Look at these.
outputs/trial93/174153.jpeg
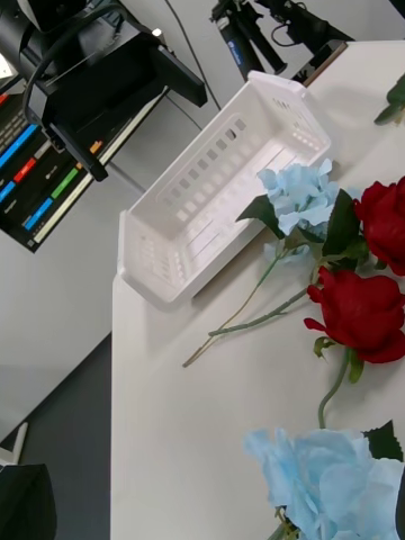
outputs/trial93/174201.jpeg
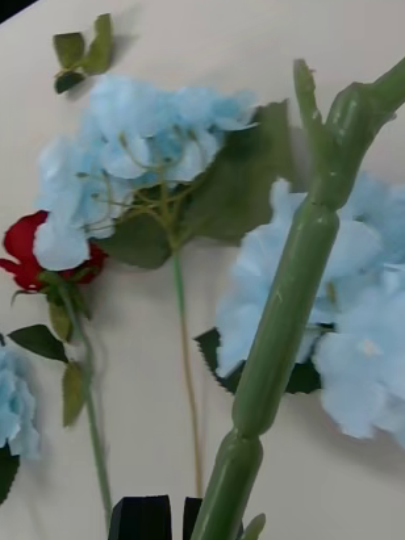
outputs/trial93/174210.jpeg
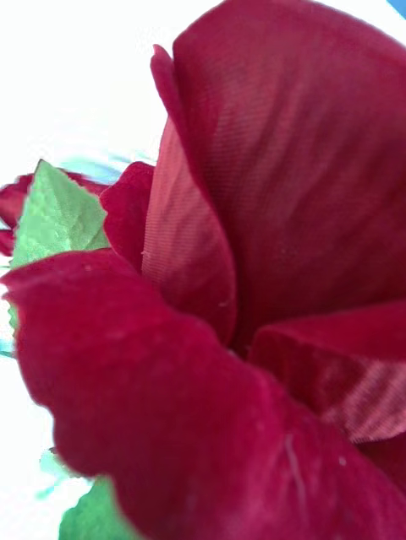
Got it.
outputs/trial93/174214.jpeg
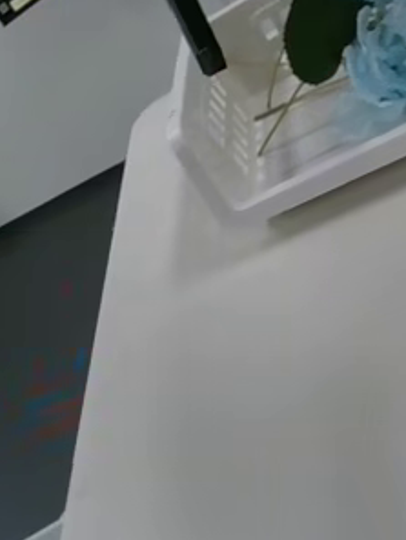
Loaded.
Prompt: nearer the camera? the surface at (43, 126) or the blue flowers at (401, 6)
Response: The blue flowers at (401, 6)

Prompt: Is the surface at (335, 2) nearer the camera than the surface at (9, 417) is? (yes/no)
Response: Yes

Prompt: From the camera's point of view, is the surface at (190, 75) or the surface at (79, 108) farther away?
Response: The surface at (79, 108)

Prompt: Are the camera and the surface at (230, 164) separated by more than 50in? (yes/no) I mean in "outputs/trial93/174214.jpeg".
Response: No

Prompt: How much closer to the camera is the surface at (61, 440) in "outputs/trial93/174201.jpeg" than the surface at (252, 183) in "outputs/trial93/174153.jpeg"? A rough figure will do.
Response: 12in

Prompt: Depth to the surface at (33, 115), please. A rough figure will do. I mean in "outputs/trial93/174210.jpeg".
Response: 9in

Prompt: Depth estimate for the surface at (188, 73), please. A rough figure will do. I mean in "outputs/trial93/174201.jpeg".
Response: 16in

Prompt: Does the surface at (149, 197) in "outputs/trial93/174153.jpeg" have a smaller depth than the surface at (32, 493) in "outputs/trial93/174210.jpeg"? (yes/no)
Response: No

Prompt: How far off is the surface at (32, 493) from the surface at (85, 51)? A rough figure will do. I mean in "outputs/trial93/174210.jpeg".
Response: 15in

